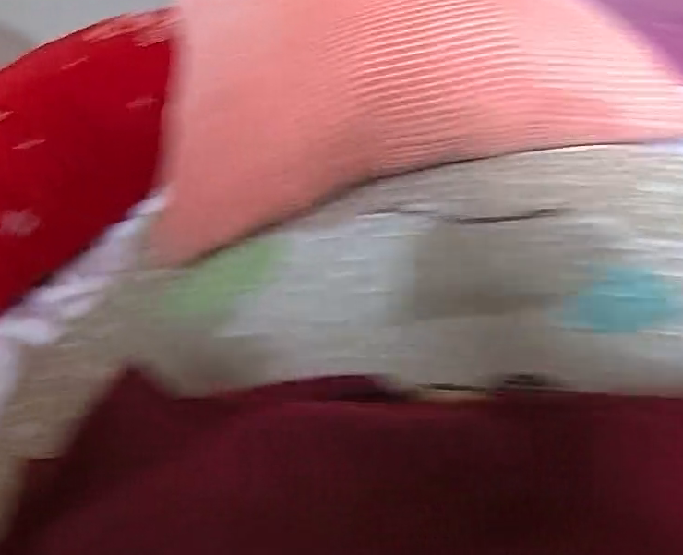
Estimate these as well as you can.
depth at the surface at column 481, row 336: 26.3 cm
the surface at column 248, row 334 camera depth: 32.2 cm
camera range to the surface at column 490, row 70: 35.9 cm
farther object (the surface at column 115, row 93 | the surface at column 392, row 419): The surface at column 115, row 93
